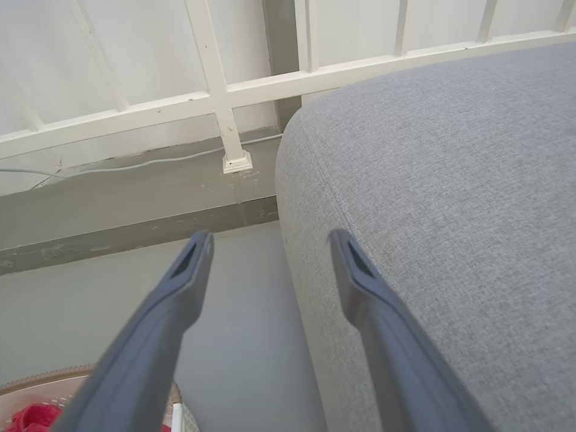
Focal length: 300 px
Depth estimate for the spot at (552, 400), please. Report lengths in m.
About 0.112 m from the camera.
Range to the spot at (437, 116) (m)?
Approximately 0.243 m.
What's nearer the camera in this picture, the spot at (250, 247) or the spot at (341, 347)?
It looks like the spot at (341, 347) is nearer.
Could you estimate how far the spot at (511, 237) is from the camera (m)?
Its depth is about 0.158 m.
